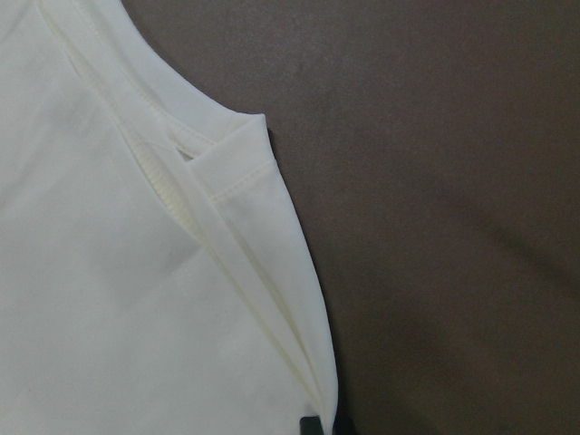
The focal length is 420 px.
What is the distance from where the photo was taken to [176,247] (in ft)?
0.60

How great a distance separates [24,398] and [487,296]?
0.660 ft

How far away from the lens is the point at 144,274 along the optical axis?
18.4 cm

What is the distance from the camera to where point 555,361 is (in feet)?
0.48

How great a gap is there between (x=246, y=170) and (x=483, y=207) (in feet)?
0.32

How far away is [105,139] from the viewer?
202 millimetres

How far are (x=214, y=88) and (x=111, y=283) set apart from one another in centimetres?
10.0

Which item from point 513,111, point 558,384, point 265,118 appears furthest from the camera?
point 265,118

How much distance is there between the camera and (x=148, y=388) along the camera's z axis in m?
0.17

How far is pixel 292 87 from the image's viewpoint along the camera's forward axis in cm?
18.8

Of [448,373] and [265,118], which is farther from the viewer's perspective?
[265,118]

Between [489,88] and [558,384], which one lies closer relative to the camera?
[558,384]

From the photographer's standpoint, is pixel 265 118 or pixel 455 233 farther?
pixel 265 118

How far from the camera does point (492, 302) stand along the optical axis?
15.4cm

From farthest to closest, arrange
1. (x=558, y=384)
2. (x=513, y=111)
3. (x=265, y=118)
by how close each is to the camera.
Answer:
(x=265, y=118)
(x=513, y=111)
(x=558, y=384)

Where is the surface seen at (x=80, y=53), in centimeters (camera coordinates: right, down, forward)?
(-10.8, -8.4, 21.5)

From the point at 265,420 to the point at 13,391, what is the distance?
0.388 ft

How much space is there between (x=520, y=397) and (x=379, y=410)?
0.162ft

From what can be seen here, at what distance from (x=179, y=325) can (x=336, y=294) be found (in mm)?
67

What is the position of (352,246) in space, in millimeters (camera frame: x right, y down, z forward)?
(25, 12, 169)

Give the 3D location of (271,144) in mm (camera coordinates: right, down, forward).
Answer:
(-9, -32, 185)

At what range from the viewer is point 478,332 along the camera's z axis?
0.504 feet

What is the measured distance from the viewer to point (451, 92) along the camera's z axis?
17.2cm
